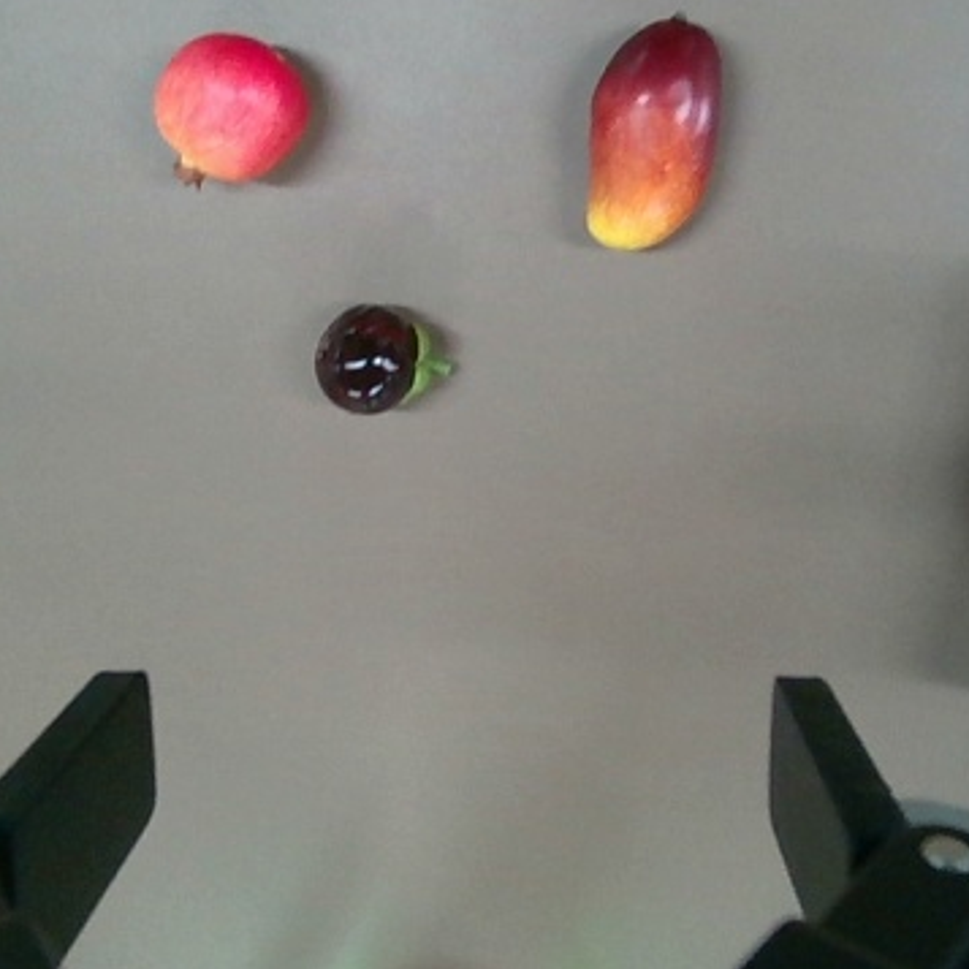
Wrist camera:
[request] Is the fingertip distance to the pinkish-red round fruit seen at (232, 104) shorter than 30 centimetres? Yes or no?
[reply] No.
